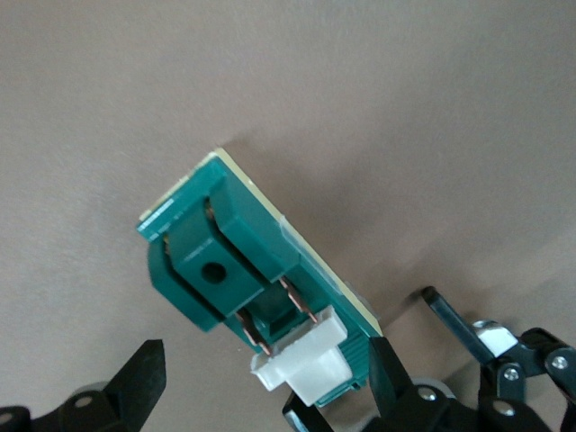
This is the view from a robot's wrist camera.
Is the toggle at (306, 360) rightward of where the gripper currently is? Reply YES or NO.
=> YES.
